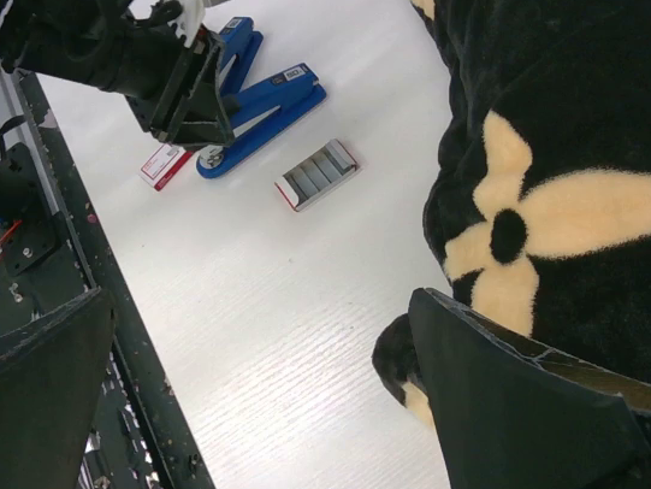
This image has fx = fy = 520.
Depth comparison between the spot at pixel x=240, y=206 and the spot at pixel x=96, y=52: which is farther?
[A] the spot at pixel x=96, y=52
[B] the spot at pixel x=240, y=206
[B]
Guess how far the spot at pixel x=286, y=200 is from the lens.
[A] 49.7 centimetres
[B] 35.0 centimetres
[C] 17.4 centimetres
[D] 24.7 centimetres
[A]
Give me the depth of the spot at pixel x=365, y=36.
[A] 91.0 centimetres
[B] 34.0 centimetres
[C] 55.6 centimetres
[C]
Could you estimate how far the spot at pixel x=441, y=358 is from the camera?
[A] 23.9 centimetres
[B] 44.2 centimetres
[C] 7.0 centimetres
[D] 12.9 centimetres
[D]
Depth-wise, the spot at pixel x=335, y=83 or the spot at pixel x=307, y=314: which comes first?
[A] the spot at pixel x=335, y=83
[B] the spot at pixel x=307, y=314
[B]
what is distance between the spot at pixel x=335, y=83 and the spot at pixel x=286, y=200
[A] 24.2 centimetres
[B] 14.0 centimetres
[B]
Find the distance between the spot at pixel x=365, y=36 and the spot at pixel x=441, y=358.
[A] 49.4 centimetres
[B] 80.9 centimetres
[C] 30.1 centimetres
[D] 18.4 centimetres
[A]
